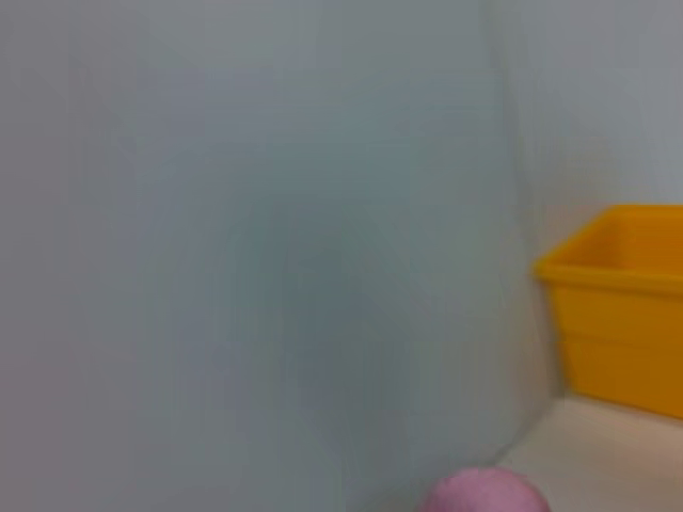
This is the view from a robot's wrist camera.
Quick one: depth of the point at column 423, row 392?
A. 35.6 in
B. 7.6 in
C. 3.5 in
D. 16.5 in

D

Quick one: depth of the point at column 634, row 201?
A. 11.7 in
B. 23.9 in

B

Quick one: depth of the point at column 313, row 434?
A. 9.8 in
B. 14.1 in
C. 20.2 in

B

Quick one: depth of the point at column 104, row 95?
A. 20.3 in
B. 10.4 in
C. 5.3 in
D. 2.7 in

B

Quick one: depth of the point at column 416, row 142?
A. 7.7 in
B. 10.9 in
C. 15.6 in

C

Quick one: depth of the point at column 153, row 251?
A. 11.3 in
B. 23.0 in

A

